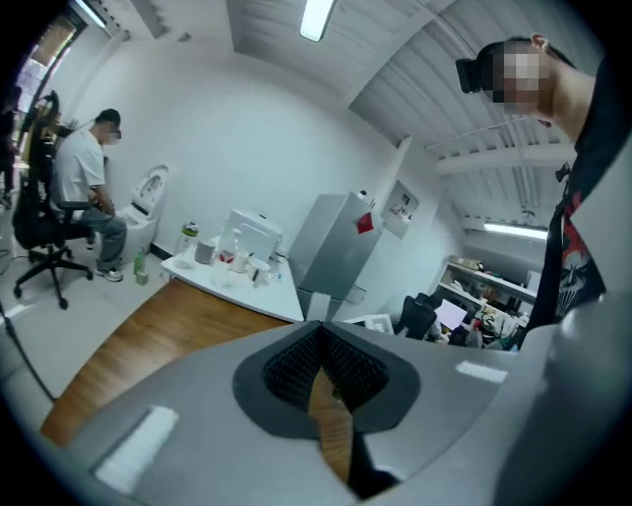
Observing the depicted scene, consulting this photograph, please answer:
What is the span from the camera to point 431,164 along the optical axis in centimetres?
172.2

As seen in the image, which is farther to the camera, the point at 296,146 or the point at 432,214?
the point at 432,214

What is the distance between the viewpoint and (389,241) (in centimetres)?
177.7

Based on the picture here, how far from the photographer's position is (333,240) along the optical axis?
1.198 m

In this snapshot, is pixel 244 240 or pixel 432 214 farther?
pixel 432 214

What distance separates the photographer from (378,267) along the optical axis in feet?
5.941

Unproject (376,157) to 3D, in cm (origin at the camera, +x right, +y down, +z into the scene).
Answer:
(70.7, -111.3, 155.1)

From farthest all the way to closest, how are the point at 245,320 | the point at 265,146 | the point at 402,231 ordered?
1. the point at 402,231
2. the point at 265,146
3. the point at 245,320

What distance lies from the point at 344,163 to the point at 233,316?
1.647 meters

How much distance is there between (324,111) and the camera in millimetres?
1259

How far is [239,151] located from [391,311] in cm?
272.2

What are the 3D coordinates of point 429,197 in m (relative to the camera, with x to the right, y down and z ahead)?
(1.634, -0.794, 1.839)

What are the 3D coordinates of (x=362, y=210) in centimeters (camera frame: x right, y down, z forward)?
(38.4, -35.0, 121.7)

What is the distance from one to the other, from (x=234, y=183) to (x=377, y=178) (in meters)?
1.535

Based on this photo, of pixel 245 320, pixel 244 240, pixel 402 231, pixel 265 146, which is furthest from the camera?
pixel 402 231

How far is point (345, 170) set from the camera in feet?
4.886

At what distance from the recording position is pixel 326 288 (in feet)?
4.227

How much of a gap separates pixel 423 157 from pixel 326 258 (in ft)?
6.568

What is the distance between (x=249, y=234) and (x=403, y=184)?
6.078ft

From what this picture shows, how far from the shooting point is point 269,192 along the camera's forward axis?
4.405ft

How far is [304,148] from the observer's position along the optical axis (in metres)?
1.322

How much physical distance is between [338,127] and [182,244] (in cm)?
174.0
